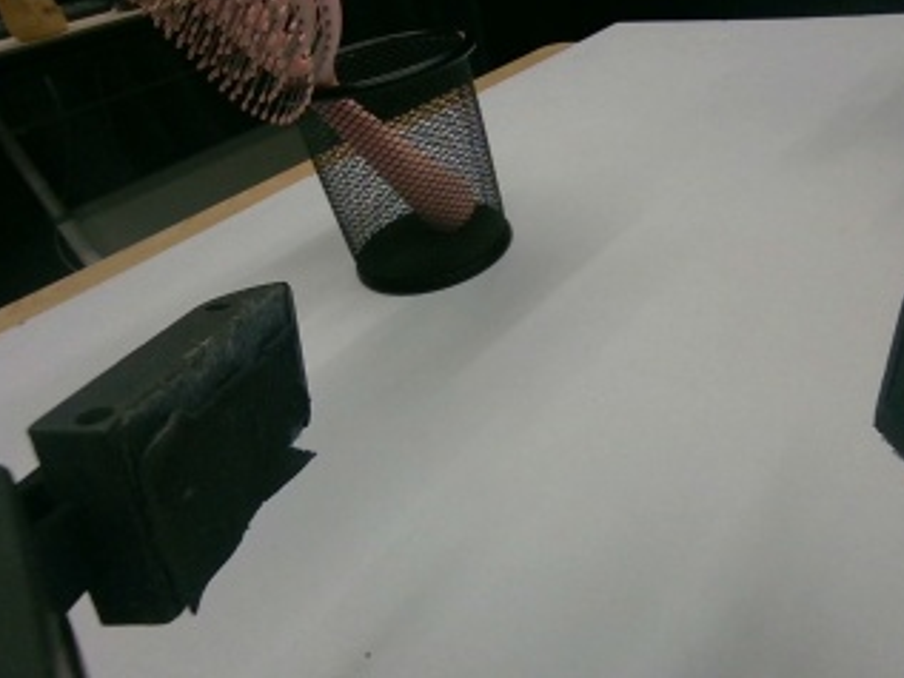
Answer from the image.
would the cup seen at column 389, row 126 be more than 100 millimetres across no
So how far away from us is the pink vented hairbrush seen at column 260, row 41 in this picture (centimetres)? 22.4
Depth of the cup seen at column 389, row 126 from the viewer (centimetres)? 25.2
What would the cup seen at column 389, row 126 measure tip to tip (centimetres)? 12.3
